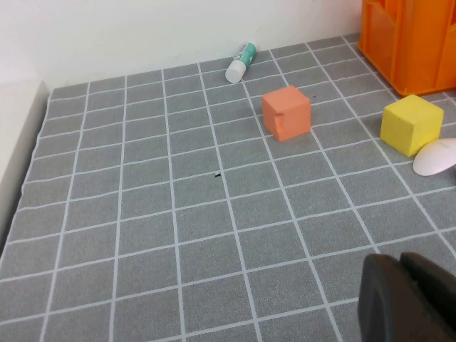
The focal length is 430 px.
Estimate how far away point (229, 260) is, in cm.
32.4
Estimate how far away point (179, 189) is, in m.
0.392
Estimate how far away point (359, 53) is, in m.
0.541
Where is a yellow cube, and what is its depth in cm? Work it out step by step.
Location: (412, 120)
Opposite edges: (384, 112), (437, 138)
Apparent size = sqrt((437 - 384)**2 + (138 - 112)**2) = 59 px
True size ~ 5.1 cm
Distance = focal length * true size / apparent size = 430 * 5.1 / 59 = 37.2 cm
